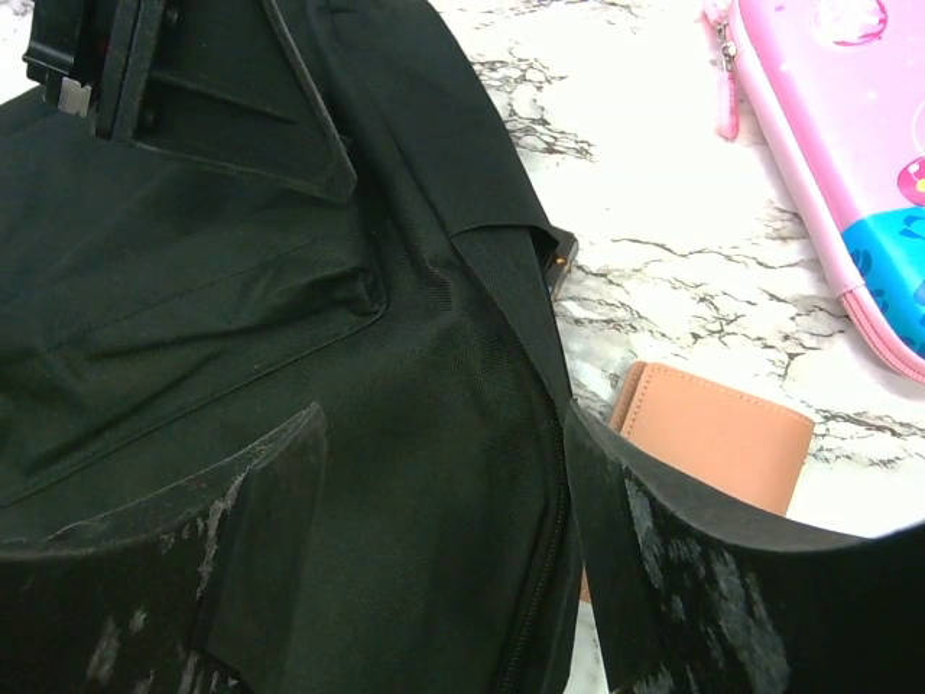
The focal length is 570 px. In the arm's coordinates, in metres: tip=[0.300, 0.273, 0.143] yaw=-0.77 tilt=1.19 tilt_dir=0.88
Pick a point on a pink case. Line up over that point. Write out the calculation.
Pink case: at (847, 159)
Spot straight below the gripper: (486, 455)
Error right in the picture: about 0.151 m
Error up in the picture: about 0.117 m
Picture right, in the arm's axes = (cos(yaw), sin(yaw)) = (cos(-0.77), sin(-0.77)) = (0.718, -0.696)
Picture up, in the arm's axes = (-sin(yaw), cos(yaw)) = (0.696, 0.718)
Move = error right * picture right + error up * picture up = 0.151 * (0.718, -0.696) + 0.117 * (0.696, 0.718) = (0.190, -0.021) m
Goal = tip + move = (0.300, 0.273) + (0.190, -0.021) = (0.490, 0.252) m
Distance to move = sqrt(0.190^2 + (-0.021)^2) = 0.191 m
Lined up before the move (within 0.02 m)? 0.191 >= 0.02, so no
